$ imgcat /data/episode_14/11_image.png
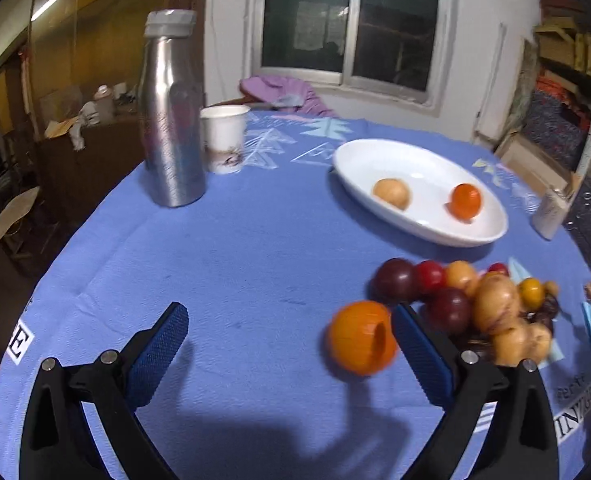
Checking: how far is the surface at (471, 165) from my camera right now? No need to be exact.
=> 0.46 meters
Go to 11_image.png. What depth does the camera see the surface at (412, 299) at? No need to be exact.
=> 0.17 meters
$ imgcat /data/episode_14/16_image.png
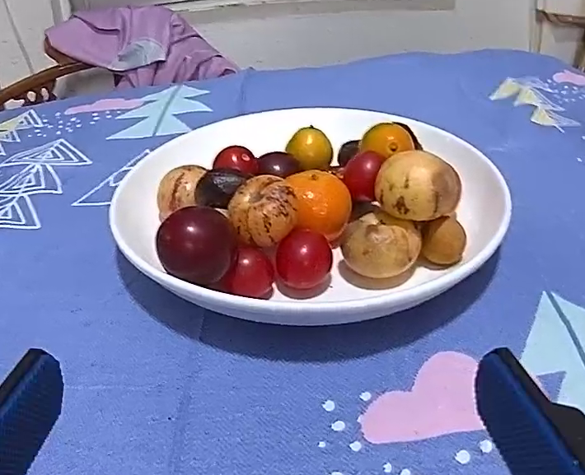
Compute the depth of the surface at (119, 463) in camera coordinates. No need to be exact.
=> 0.20 meters
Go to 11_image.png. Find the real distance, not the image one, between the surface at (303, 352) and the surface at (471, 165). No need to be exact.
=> 0.57 meters
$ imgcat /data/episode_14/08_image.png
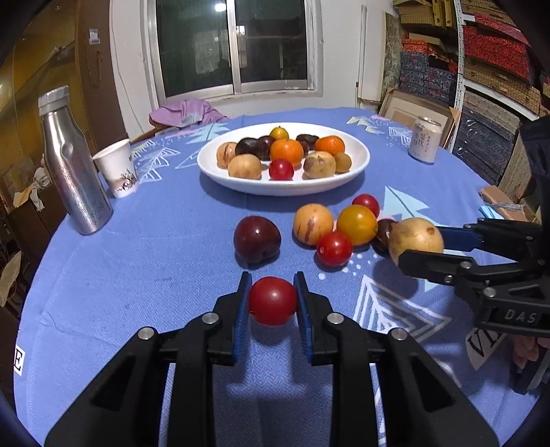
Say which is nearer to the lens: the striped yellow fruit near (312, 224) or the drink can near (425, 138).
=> The striped yellow fruit
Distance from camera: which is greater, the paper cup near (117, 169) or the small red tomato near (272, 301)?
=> The paper cup
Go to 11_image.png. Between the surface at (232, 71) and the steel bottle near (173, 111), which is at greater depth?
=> The surface at (232, 71)
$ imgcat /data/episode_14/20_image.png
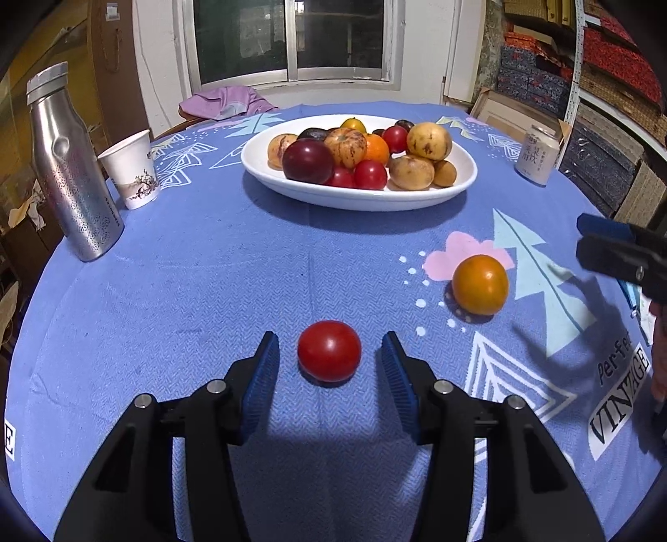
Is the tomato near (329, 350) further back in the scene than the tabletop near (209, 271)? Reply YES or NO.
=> NO
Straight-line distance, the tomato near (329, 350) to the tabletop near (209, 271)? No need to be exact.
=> 0.12 meters
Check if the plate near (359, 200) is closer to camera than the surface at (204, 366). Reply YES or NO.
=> NO
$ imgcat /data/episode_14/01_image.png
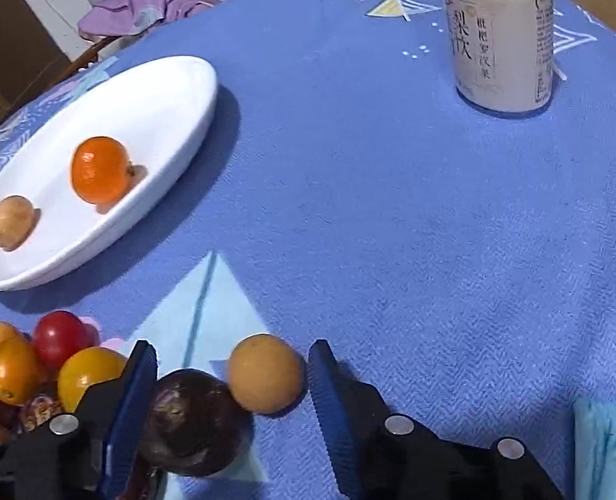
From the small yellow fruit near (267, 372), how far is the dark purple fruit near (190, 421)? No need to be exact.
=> 0.03 meters
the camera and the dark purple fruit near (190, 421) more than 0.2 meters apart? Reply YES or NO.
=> NO
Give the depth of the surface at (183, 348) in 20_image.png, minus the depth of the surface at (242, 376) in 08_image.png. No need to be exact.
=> 0.02 meters
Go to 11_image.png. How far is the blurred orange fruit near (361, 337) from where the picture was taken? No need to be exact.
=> 0.12 meters
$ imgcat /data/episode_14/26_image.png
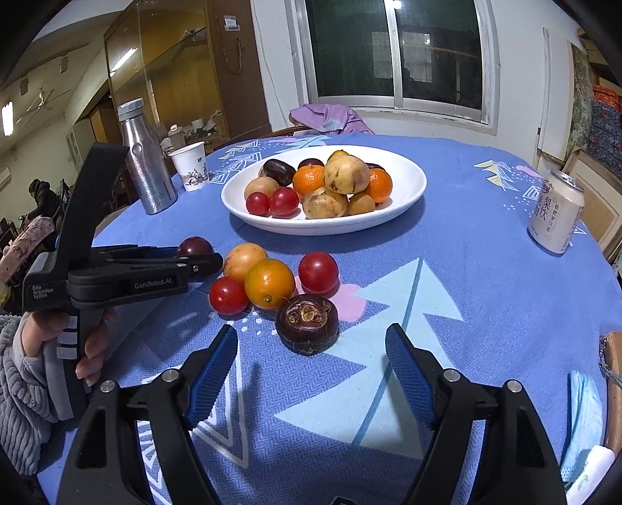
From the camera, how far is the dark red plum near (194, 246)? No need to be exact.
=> 0.20 meters
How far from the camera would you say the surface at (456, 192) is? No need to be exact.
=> 0.29 meters
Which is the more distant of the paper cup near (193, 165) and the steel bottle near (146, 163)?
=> The paper cup
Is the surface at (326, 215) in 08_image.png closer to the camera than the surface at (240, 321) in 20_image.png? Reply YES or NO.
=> NO
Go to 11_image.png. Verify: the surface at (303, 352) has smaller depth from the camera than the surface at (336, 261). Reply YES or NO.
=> YES
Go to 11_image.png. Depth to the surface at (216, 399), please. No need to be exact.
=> 0.12 meters
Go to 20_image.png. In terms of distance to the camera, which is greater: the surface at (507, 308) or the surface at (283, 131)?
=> The surface at (283, 131)
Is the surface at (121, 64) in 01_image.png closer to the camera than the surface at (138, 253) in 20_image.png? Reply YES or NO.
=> NO
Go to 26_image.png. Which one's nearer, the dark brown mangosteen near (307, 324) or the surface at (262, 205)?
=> The dark brown mangosteen near (307, 324)
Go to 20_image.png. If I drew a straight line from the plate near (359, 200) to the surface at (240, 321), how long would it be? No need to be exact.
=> 0.11 meters
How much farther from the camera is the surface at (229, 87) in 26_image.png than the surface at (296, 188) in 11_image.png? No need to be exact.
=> 0.64 meters
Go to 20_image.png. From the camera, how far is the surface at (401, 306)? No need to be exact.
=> 0.16 meters
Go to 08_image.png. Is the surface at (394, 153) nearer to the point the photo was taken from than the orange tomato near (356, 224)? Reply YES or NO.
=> NO
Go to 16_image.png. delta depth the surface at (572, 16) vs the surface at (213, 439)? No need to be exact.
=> 1.14 meters
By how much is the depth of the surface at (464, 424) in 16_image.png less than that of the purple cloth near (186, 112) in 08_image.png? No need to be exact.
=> 0.73 meters
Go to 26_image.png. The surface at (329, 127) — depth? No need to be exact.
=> 1.01 meters
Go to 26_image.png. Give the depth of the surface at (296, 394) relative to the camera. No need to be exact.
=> 0.13 meters
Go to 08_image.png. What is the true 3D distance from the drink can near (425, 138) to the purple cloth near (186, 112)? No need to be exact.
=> 1.07 meters
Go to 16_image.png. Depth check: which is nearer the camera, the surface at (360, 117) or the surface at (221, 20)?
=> The surface at (360, 117)
